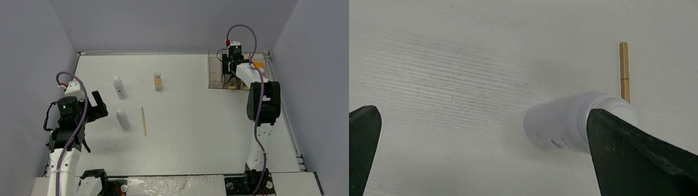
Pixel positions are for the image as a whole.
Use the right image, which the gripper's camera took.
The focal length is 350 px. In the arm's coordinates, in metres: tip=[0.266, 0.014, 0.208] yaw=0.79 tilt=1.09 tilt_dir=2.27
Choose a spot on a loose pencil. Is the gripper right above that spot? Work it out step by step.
Loose pencil: at (625, 72)
Going straight down, the gripper lands at: (453, 131)
Offset right in the image: about 0.180 m
Offset up in the image: about 0.066 m
Image right, in the arm's axes = (cos(yaw), sin(yaw)) = (cos(0.79), sin(0.79)) = (0.704, 0.710)
Image up, in the arm's axes = (-sin(yaw), cos(yaw)) = (-0.710, 0.704)
Move = offset right * image right + offset up * image up = 0.180 * (0.704, 0.710) + 0.066 * (-0.710, 0.704) = (0.080, 0.174) m
New position = tip + move = (0.266, 0.014) + (0.080, 0.174) = (0.346, 0.188) m
Distance to move = sqrt(0.080^2 + 0.174^2) = 0.192 m
Lined up (within 0.02 m)? 0.192 >= 0.02, so no
